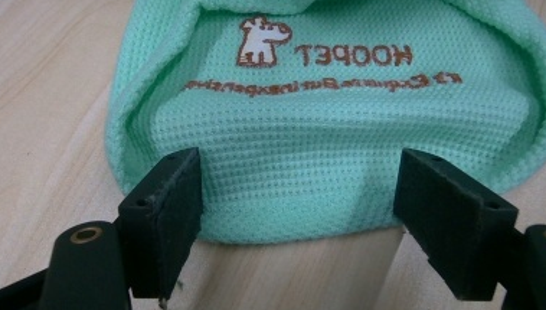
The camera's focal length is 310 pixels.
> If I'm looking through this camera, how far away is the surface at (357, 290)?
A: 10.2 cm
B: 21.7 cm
A
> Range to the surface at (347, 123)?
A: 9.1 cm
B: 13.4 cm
A
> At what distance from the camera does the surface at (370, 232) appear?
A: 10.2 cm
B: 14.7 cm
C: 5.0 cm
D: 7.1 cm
A
